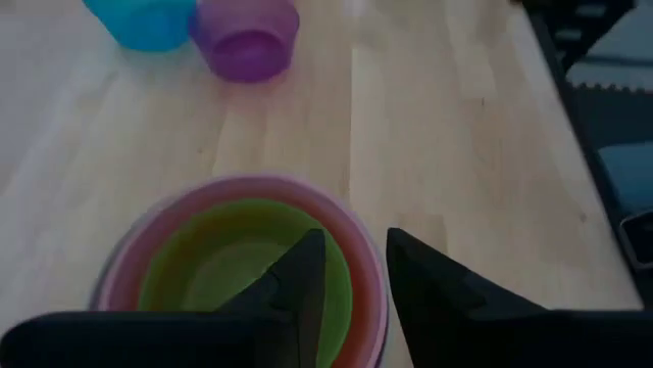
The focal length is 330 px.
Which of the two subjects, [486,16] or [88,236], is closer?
[88,236]

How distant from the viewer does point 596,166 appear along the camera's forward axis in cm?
33.6

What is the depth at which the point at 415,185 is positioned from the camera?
1.038 feet

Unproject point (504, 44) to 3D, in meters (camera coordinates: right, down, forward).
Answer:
(0.227, -0.185, 0.424)

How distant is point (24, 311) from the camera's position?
9.55 inches

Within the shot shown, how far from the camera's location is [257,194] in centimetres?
21.4

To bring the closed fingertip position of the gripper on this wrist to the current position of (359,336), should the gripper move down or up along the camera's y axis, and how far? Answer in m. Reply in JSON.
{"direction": "down", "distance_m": 0.062}

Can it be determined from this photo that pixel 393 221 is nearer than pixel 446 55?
Yes

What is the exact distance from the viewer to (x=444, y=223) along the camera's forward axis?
30.0 cm

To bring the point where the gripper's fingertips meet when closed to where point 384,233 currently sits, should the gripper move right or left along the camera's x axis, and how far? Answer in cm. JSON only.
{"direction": "right", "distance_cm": 3.8}

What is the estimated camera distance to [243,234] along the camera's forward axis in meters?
0.224

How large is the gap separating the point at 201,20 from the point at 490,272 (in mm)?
394

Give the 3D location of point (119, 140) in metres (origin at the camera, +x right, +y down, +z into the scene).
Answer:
(-0.203, -0.046, 0.319)

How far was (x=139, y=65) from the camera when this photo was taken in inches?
14.51

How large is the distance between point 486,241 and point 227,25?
0.363 m

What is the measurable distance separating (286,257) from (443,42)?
421 millimetres

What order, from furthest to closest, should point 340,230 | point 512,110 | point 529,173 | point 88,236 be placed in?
1. point 512,110
2. point 529,173
3. point 88,236
4. point 340,230

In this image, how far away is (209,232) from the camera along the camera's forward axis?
21.5cm

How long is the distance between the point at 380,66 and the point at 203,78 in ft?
0.664

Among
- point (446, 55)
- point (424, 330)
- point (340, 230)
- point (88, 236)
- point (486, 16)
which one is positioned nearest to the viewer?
point (424, 330)

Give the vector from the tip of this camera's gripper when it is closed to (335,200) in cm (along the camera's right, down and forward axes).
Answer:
(-0.6, -1.1, 10.3)

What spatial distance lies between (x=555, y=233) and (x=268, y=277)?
0.322 metres

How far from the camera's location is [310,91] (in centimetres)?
36.4

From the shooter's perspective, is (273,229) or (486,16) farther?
(486,16)

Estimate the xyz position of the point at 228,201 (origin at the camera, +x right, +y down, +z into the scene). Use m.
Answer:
(-0.065, 0.009, 0.213)

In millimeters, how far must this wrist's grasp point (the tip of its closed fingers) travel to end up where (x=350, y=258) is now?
92

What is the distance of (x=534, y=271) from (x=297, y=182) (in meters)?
0.224
